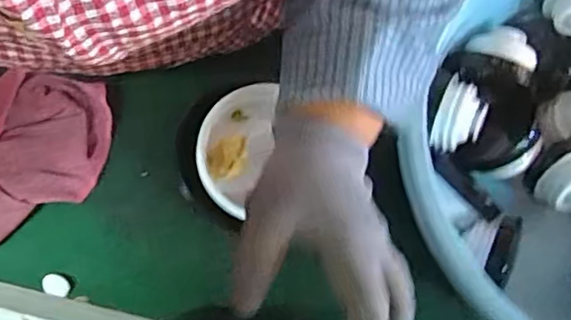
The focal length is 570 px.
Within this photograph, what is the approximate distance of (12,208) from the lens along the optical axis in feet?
1.629

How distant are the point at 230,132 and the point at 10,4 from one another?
0.295 meters

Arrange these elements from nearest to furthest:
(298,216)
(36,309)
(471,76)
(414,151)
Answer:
(298,216), (414,151), (36,309), (471,76)

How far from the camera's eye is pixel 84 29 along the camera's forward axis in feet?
0.904

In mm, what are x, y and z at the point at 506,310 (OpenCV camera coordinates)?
(150, 104, 411)

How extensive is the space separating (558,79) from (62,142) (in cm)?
46.6

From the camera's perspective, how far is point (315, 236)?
0.320 m

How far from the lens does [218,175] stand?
0.496m

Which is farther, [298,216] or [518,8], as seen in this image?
[518,8]

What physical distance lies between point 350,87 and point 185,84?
24.7 cm

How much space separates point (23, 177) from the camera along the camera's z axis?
511 millimetres

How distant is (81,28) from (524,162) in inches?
16.47

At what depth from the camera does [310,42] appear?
35.2 centimetres

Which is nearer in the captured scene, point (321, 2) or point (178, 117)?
point (321, 2)

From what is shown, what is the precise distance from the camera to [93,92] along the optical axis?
1.771 ft

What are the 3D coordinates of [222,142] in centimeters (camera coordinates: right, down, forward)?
(-5.7, -1.6, 51.1)

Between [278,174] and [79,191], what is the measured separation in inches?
10.15

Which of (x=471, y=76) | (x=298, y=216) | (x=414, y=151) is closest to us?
(x=298, y=216)

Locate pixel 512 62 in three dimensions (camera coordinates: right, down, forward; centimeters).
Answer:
(19.6, -8.5, 53.1)

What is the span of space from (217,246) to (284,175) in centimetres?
21.1

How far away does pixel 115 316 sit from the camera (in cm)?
49.6

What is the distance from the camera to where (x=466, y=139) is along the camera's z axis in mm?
534
